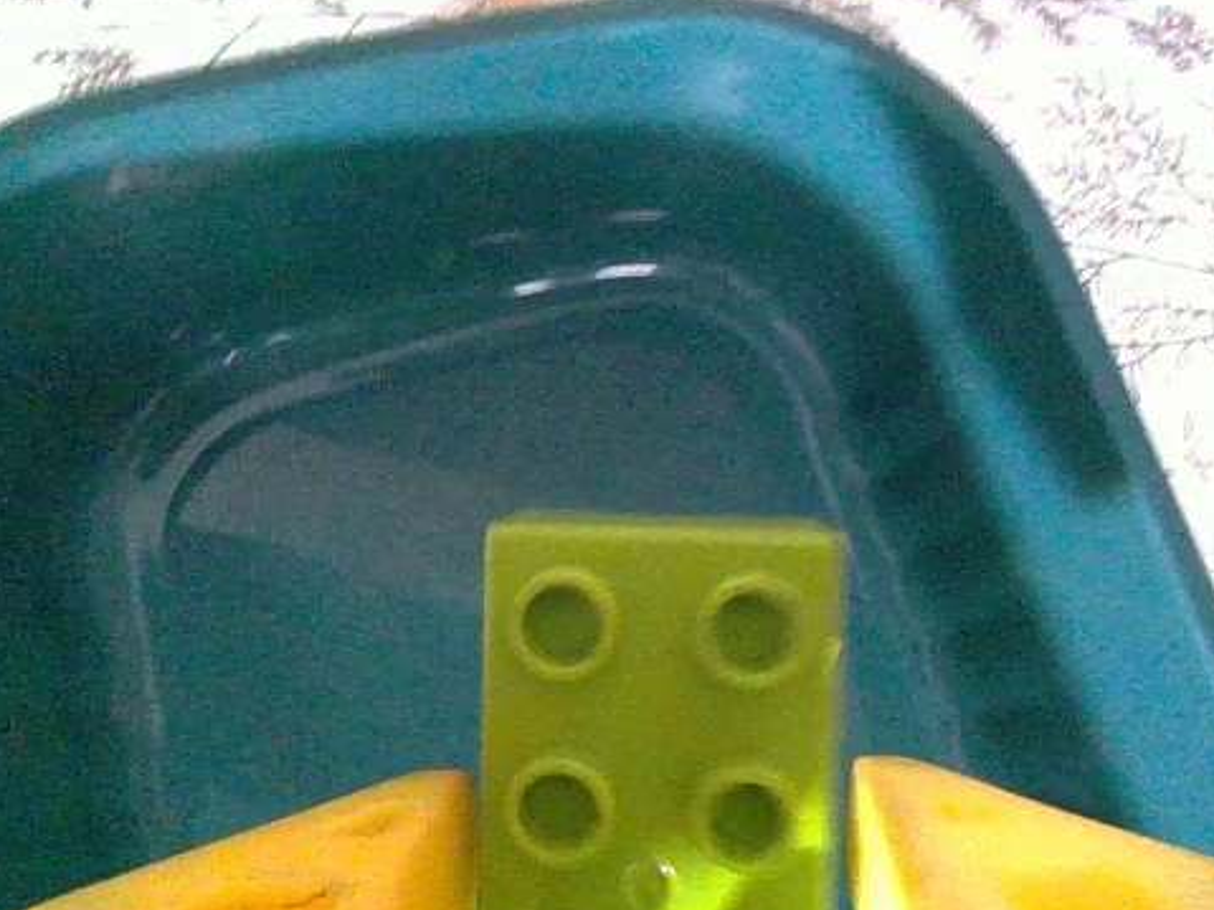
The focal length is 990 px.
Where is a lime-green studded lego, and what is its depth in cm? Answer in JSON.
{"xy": [662, 652], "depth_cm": 8.6}
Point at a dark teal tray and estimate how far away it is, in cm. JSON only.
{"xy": [198, 363], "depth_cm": 16.8}
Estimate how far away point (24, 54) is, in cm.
19.0
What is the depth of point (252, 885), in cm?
7.1
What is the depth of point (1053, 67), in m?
0.227
